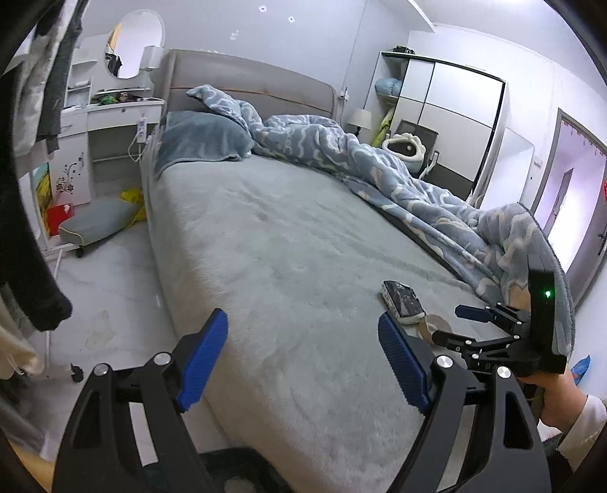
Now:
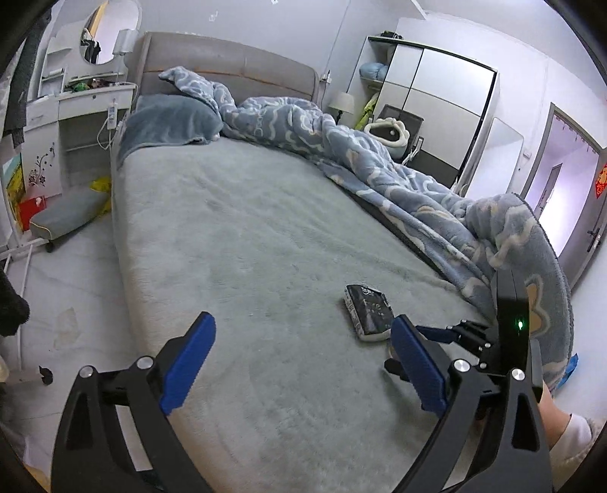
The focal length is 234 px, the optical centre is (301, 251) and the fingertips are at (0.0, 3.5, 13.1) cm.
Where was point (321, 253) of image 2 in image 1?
[358, 257]
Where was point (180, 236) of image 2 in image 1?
[240, 241]
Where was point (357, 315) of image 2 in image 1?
[393, 303]
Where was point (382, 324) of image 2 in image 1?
[412, 310]
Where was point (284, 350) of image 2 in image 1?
[338, 330]
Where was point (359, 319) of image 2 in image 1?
[395, 306]
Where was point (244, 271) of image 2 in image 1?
[301, 270]
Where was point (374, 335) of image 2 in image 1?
[407, 317]
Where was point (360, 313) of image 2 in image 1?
[396, 301]
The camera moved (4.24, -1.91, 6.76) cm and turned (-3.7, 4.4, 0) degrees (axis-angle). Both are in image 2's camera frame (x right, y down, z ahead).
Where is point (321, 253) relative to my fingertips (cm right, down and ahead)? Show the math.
Match in image 1: (358, 257)
Lens distortion: too large to triangulate
Depth ≈ 36.1 cm
Right of the camera = (x − centre x) × depth ÷ focal length = (321 − 301) × 36.1 ÷ 234 = 3.1 cm
Down from the camera = (y − centre y) × depth ÷ focal length = (253 − 251) × 36.1 ÷ 234 = 0.3 cm
Offset = (right, down, depth) − fingertips = (3.1, 0.3, 36.1) − (0.0, 3.5, 13.1) = (3.1, -3.2, 23.0) cm
Would closing now pinch that exact spot? no
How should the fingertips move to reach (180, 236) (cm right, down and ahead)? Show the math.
Match in image 1: (240, 241)
Lens distortion: too large to triangulate
Depth ≈ 30.7 cm
Right of the camera ≈ -17.6 cm
Down from the camera ≈ -2.1 cm
Offset = (right, down, depth) − fingertips = (-17.6, -2.1, 30.7) − (0.0, 3.5, 13.1) = (-17.6, -5.6, 17.6) cm
Would closing now pinch that exact spot? no
